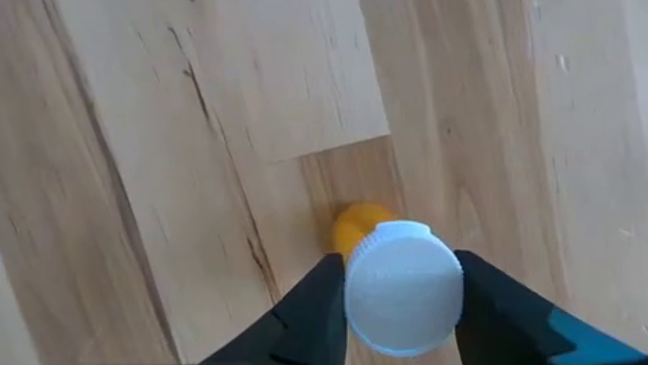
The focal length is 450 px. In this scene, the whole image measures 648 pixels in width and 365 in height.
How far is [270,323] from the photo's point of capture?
0.07 metres

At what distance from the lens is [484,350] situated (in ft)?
0.25

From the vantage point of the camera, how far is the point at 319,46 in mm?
147

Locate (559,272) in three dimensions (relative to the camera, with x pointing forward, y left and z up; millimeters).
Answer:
(154, -85, -32)

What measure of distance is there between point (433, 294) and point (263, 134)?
82 millimetres

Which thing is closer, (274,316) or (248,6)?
(274,316)

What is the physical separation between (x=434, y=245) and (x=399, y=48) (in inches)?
3.17

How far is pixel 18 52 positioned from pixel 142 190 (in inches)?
2.17

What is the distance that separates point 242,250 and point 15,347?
0.267ft

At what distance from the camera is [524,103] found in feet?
0.49

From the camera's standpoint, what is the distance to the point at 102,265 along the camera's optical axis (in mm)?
152

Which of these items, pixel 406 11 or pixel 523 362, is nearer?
pixel 523 362

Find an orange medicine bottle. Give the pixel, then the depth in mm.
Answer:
(403, 284), 90 mm

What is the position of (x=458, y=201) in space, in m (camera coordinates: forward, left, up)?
(0.152, -0.046, -0.007)

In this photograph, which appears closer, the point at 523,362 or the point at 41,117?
the point at 523,362

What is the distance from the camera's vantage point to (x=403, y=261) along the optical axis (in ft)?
0.29

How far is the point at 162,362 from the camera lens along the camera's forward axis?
155mm

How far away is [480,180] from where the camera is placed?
0.15m
